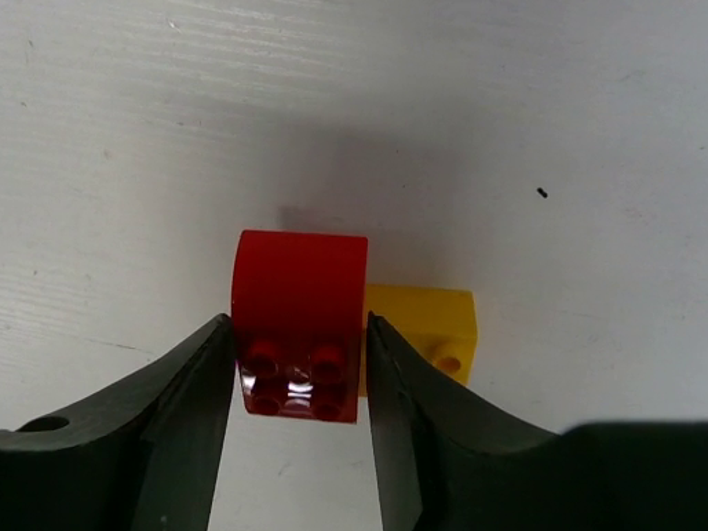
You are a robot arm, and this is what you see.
Prompt: How wide must the gripper open to fit around the red lego near (299, 283)?
[1] 8 centimetres [2] 3 centimetres [3] 5 centimetres [4] 2 centimetres
Response: 2

Prompt: the red lego near (299, 283) vs the yellow lego near (434, 317), which is further away
[1] the yellow lego [2] the red lego
Response: 1

